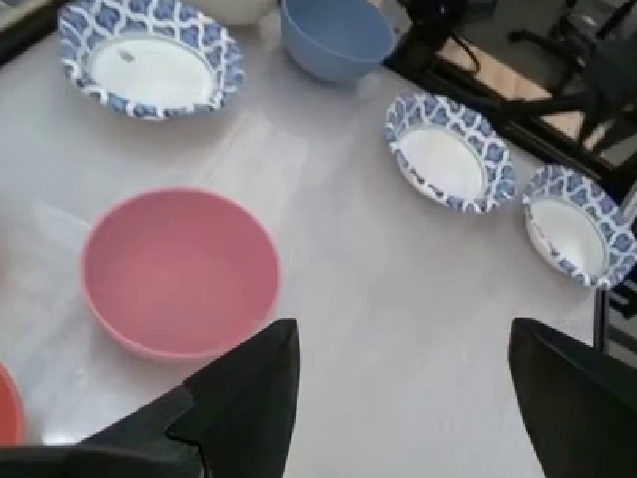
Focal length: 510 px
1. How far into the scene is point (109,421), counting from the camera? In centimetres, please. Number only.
39.9
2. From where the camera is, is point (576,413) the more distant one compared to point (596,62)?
No.
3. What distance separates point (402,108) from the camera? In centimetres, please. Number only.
69.7
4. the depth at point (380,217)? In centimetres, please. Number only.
60.7
